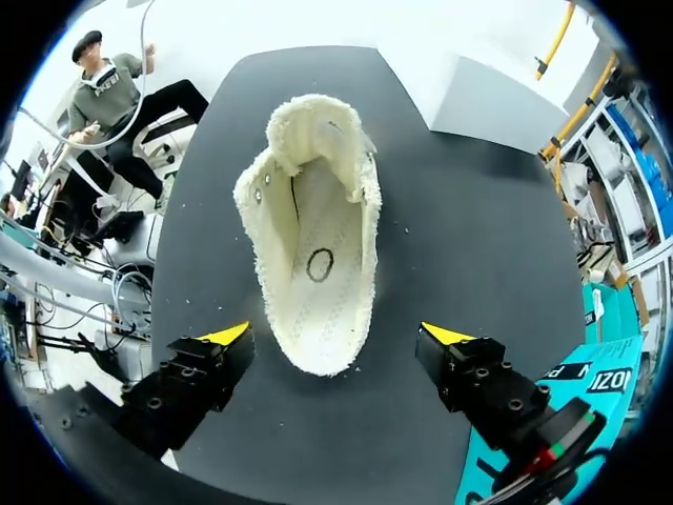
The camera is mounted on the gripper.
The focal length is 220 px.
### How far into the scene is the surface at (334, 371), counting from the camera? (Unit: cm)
13.8

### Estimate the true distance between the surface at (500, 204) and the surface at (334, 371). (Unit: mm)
294

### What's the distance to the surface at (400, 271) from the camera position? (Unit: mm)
211

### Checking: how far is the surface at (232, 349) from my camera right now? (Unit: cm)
8.2

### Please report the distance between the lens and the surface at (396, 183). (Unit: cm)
24.4

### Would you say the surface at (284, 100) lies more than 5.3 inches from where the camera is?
Yes.

